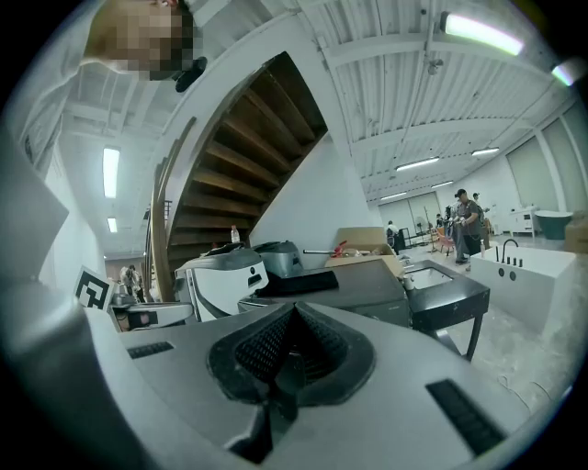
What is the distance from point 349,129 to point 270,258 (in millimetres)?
1974

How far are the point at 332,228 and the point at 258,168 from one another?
1171 millimetres

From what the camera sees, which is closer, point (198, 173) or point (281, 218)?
point (198, 173)

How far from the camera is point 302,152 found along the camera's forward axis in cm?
177.3

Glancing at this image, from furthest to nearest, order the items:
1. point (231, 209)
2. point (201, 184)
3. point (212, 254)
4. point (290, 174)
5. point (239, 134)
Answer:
point (290, 174) → point (231, 209) → point (201, 184) → point (239, 134) → point (212, 254)

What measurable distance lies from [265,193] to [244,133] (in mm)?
966

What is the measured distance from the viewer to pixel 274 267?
1430 mm

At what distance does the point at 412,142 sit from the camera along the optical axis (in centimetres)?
203.5

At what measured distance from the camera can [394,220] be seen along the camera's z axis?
4.528 m

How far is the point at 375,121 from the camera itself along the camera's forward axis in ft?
5.258

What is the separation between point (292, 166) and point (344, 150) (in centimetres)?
89.1

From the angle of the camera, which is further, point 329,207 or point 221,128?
point 329,207

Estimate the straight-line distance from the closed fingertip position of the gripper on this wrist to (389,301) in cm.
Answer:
31.2

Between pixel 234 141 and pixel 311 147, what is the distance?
1069 mm

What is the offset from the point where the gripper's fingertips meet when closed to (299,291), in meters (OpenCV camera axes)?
(0.017, 0.162, 0.397)

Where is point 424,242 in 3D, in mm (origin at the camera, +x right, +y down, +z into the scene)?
(5088, 315, 4337)

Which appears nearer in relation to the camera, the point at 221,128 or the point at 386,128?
the point at 221,128

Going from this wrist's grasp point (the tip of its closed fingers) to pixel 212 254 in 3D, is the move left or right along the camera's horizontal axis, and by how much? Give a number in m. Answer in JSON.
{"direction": "left", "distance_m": 0.566}

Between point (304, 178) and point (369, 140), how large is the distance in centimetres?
149.5

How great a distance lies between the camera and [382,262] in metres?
0.645

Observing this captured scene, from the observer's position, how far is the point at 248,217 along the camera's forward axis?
208.3 centimetres

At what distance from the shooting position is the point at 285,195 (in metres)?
1.979

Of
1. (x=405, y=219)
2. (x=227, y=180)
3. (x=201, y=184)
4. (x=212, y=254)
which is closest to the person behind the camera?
(x=212, y=254)

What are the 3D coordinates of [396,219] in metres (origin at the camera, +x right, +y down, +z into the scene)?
(3.721, -0.559, 4.505)

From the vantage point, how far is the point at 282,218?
78.90 inches

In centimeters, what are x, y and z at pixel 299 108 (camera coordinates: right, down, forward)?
(3.1, -143.9, 126.1)

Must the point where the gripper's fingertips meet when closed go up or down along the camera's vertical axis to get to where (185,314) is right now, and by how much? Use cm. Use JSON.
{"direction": "down", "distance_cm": 7.0}
